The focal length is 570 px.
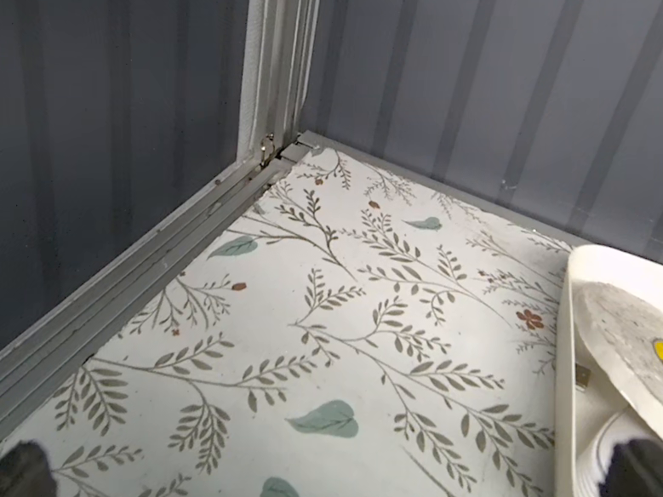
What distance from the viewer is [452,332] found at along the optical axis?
329mm

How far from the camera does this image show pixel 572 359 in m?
0.275

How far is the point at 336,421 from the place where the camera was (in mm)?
274

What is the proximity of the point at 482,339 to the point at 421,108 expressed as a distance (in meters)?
0.201

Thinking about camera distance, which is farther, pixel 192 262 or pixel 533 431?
pixel 192 262

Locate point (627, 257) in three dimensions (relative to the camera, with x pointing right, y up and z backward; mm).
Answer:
(170, -2, -337)

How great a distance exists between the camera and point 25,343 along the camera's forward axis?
31.8cm

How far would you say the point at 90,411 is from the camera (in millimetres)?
256

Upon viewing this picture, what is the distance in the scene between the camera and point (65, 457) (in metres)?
0.240

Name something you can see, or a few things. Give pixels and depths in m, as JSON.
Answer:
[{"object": "white tray", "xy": [567, 343], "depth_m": 0.288}]

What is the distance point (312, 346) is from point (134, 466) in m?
0.097

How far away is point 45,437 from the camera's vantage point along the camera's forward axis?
245 millimetres

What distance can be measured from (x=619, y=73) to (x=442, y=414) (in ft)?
0.845

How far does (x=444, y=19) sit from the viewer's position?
0.415 meters

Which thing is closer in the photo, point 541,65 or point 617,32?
point 617,32

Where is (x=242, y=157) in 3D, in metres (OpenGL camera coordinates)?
(-0.077, 0.076, -0.490)

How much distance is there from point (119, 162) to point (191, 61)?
83mm

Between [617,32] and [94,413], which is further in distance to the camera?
[617,32]
